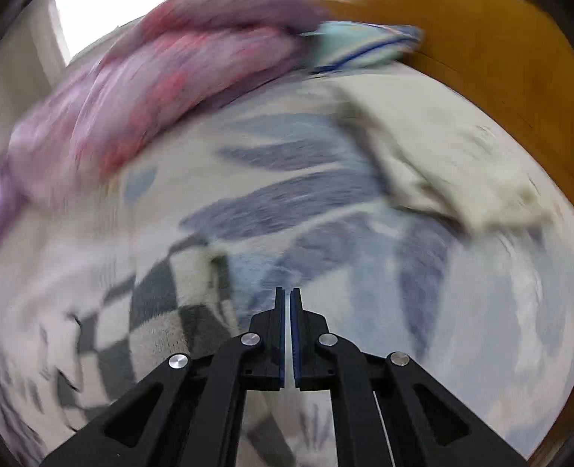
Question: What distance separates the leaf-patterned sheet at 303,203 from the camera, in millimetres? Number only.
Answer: 243

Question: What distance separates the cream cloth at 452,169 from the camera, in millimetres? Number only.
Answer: 198

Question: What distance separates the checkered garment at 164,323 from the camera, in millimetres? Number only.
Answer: 178

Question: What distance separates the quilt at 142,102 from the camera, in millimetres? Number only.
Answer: 269

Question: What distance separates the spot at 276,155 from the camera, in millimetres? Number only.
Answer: 292

